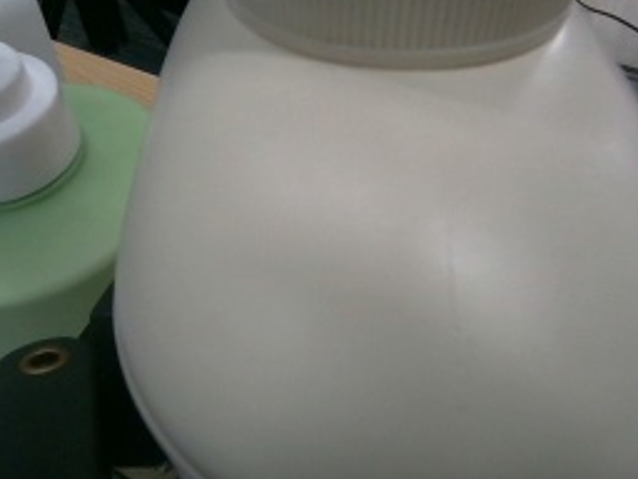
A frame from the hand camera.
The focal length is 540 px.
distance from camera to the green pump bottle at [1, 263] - 12.3 centimeters
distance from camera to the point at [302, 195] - 6.0 centimeters
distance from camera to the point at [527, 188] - 6.2 centimeters
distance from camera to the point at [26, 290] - 12.0 centimeters
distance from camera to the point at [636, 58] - 150.3 centimeters
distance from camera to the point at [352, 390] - 5.6 centimeters
